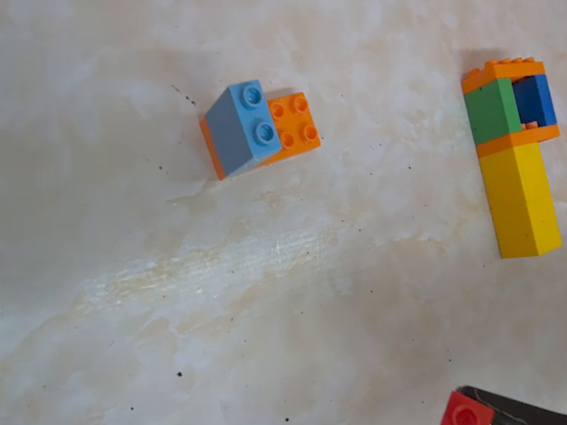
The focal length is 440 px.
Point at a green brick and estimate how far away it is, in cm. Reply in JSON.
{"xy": [489, 103], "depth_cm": 32.8}
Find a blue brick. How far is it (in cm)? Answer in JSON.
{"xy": [246, 143], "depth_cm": 19.6}
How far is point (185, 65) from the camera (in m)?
0.233
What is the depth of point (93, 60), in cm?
21.0
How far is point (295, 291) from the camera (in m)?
0.250
